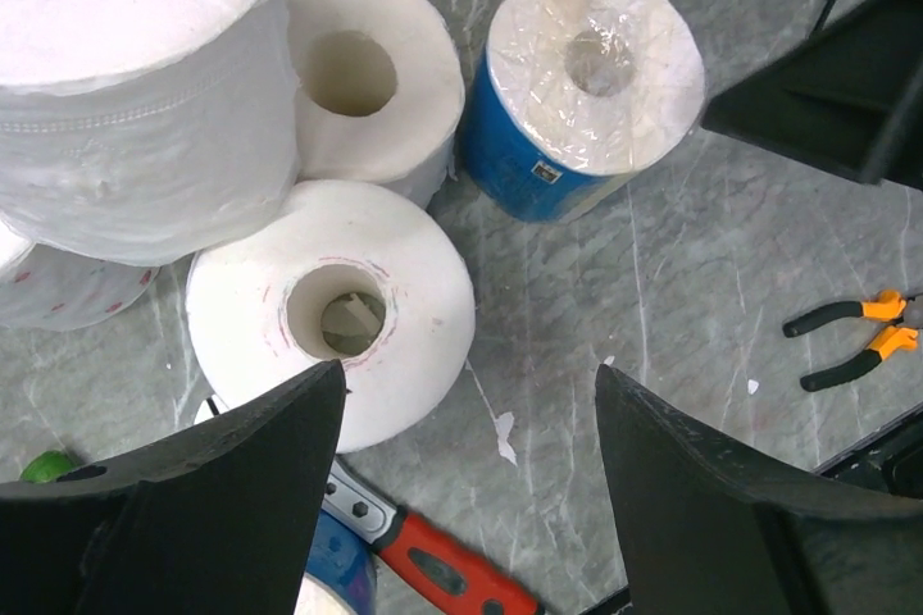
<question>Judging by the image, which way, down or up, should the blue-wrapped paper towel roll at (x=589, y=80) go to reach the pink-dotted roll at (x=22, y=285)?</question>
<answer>down</answer>
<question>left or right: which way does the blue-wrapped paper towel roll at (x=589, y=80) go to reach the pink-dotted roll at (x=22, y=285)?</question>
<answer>left</answer>
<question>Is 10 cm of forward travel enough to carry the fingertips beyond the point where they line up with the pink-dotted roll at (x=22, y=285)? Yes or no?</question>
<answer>yes</answer>
